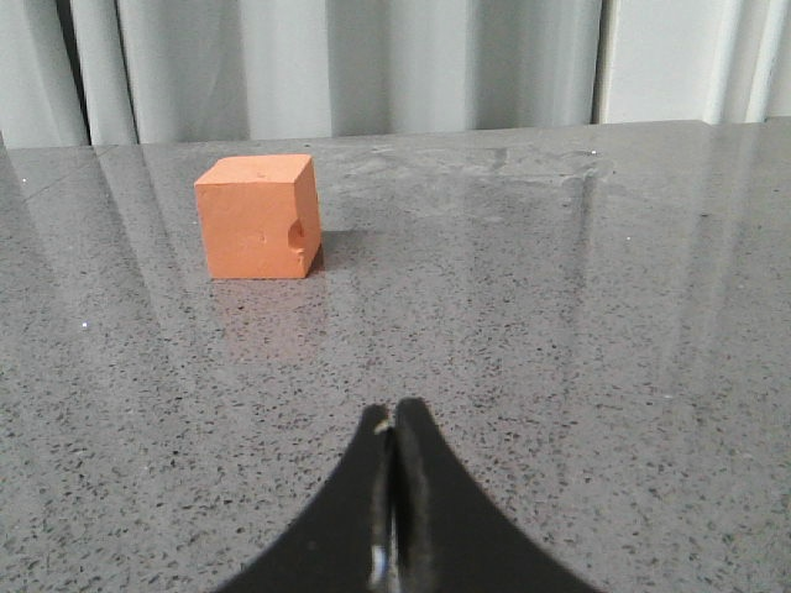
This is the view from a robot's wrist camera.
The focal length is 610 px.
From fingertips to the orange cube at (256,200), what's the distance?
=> about 264 mm
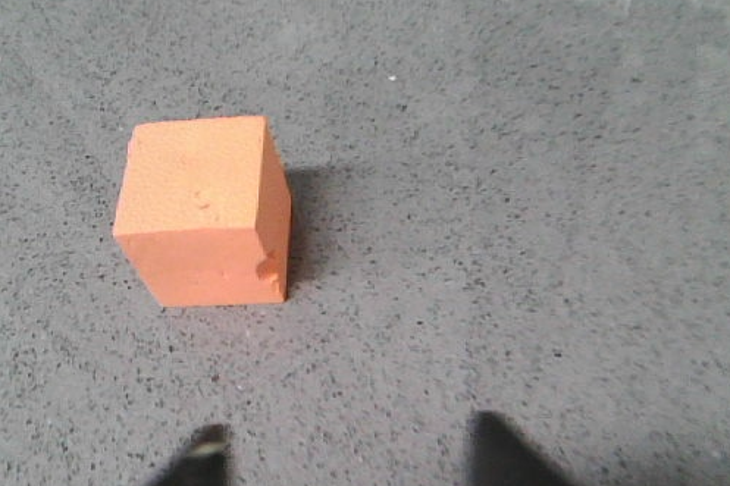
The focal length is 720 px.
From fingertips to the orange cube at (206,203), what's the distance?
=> about 195 mm
